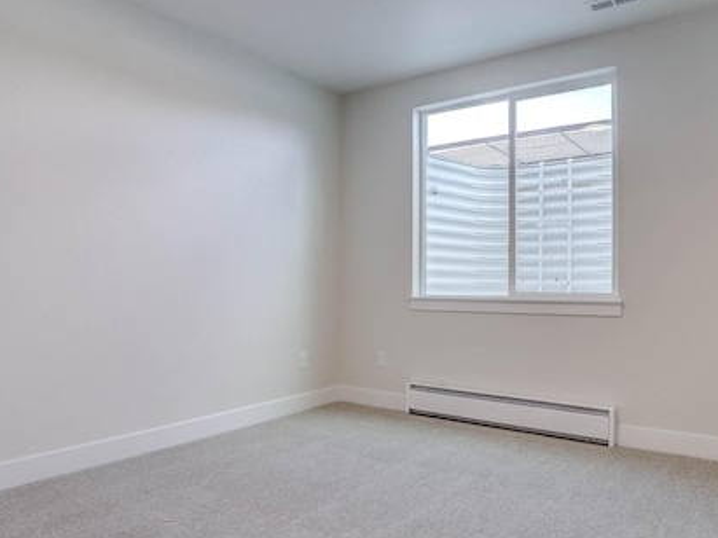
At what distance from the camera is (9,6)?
8.83ft

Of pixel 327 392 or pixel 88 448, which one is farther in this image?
pixel 327 392

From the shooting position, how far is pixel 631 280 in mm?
3428

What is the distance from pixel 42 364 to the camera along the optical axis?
8.99 feet

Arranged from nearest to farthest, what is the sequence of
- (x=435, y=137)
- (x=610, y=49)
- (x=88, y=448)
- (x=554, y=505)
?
(x=554, y=505) < (x=88, y=448) < (x=610, y=49) < (x=435, y=137)

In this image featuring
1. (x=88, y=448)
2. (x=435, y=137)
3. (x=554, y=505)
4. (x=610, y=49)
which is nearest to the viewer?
(x=554, y=505)

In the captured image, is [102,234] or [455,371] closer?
[102,234]

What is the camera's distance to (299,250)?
430cm

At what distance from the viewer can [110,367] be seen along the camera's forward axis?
3026mm

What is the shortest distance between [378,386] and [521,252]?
1.50 meters

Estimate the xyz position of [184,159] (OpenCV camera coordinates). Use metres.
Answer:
(-1.05, -0.64, 3.45)

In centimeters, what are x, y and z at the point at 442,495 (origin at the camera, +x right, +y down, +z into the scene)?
(38, 103, 253)

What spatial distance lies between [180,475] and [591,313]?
8.35 ft

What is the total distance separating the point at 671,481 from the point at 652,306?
103cm

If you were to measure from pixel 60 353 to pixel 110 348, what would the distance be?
271 millimetres

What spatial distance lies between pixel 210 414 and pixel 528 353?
2097mm

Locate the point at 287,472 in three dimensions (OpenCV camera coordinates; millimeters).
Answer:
(-363, 1031, 2819)

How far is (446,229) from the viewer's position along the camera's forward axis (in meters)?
4.30

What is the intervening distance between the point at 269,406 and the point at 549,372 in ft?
6.23

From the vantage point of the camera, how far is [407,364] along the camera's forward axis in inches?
169

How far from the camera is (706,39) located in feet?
10.7

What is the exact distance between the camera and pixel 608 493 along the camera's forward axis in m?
2.57
